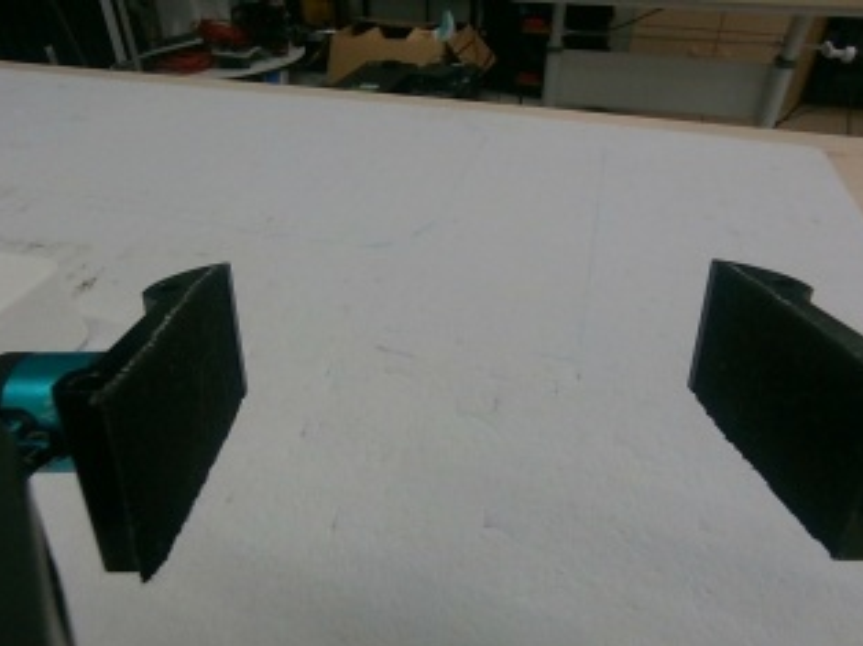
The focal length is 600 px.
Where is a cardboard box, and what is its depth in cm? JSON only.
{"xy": [386, 42], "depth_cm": 238.4}
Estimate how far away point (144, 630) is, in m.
0.128
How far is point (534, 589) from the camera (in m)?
0.135
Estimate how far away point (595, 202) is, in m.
0.296
